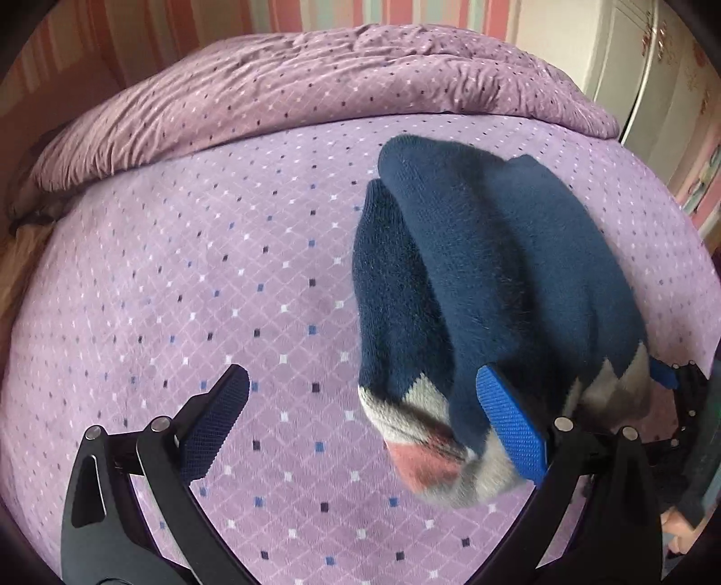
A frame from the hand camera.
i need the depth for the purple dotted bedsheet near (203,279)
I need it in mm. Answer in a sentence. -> The distance between the lens and the purple dotted bedsheet near (203,279) is 275 mm.
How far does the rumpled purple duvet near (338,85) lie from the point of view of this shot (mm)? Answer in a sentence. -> In this image, the depth of the rumpled purple duvet near (338,85) is roughly 408 mm.
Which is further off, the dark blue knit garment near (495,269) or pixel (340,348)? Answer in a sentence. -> From the camera's viewpoint, the farther of the dark blue knit garment near (495,269) and pixel (340,348) is pixel (340,348).
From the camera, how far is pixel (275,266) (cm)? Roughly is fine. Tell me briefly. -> Pixel (275,266) sits 28 cm from the camera.
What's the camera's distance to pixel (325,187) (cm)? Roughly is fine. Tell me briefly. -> The distance from the camera to pixel (325,187) is 34 cm.
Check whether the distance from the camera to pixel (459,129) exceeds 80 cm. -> Nope
